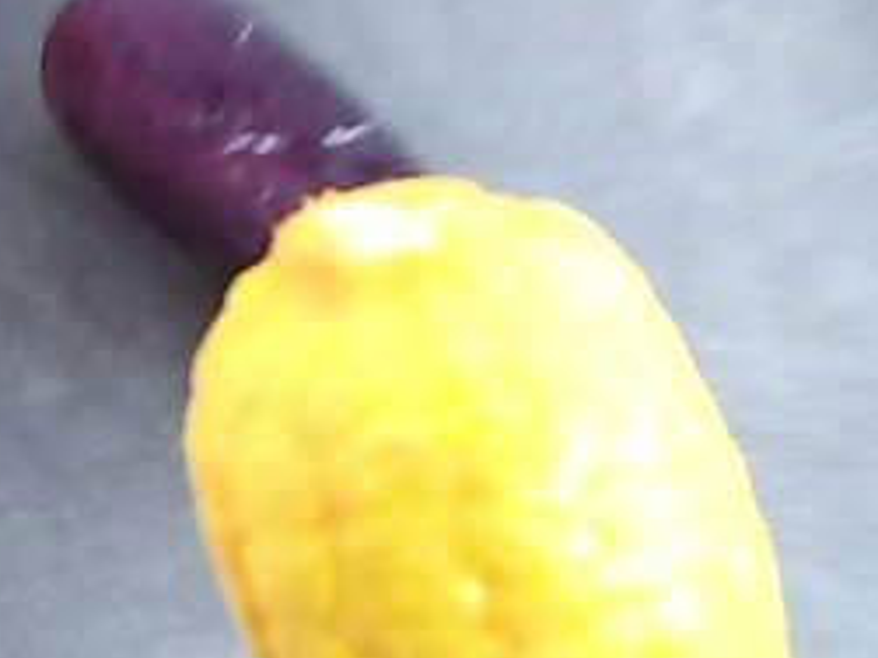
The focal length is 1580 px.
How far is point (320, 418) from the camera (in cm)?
11.9
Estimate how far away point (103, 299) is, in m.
0.290
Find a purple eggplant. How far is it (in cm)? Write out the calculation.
Location: (204, 120)
Endpoints: (140, 205), (281, 40)
Apparent span = sqrt((281 - 140)**2 + (205 - 40)**2) = 217 px
Physical span ~ 3.8 cm
Distance from the camera = focal length * physical span / apparent span = 1580 * 3.8 / 217 = 27.7 cm
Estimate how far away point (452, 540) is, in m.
0.118
